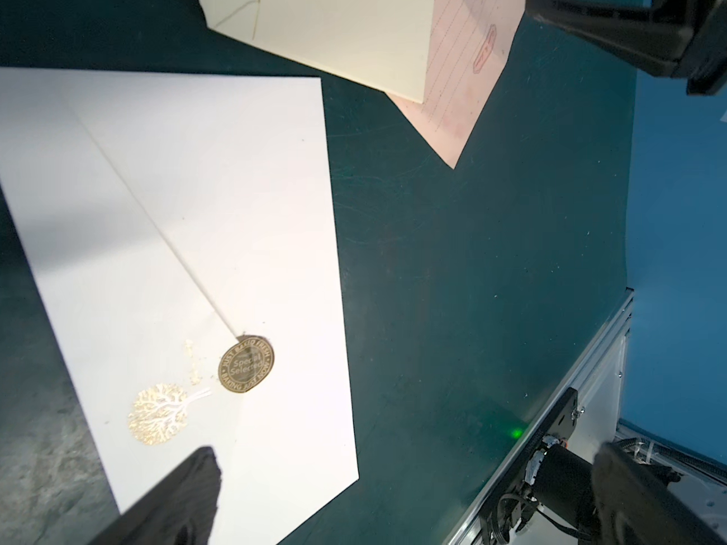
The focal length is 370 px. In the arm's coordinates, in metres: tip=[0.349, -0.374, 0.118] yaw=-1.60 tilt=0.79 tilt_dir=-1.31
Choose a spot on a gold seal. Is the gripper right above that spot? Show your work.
Gold seal: at (247, 361)
Where the gripper would land: (247, 313)
Error right in the picture ≈ -0.002 m
Error up in the picture ≈ -0.022 m
Picture right, in the arm's axes = (cos(yaw), sin(yaw)) = (cos(-1.60), sin(-1.60)) = (-0.029, -1.000)
Picture up, in the arm's axes = (-sin(yaw), cos(yaw)) = (1.000, -0.029)
Move = error right × picture right + error up × picture up = -0.002 × (-0.029, -1.000) + (-0.022) × (1.000, -0.029) = (-0.022, 0.003) m
Goal = tip + move = (0.349, -0.374) + (-0.022, 0.003) = (0.327, -0.371) m
Distance to move = √((-0.022)² + 0.003²) = 0.022 m
Lined up (within 0.02 m)? 0.022 ≥ 0.02, so no
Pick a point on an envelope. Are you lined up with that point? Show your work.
Envelope: at (165, 178)
Where the gripper would land: (247, 313)
Error right in the picture ≈ -0.024 m
Error up in the picture ≈ 0.057 m
Picture right, in the arm's axes = (cos(yaw), sin(yaw)) = (cos(-1.60), sin(-1.60)) = (-0.029, -1.000)
Picture up, in the arm's axes = (-sin(yaw), cos(yaw)) = (1.000, -0.029)
Move = error right × picture right + error up × picture up = -0.024 × (-0.029, -1.000) + 0.057 × (1.000, -0.029) = (0.058, 0.022) m
Goal = tip + move = (0.349, -0.374) + (0.058, 0.022) = (0.407, -0.352) m
Distance to move = √(0.058² + 0.022²) = 0.062 m
Lined up (within 0.02 m)? 0.062 ≥ 0.02, so no
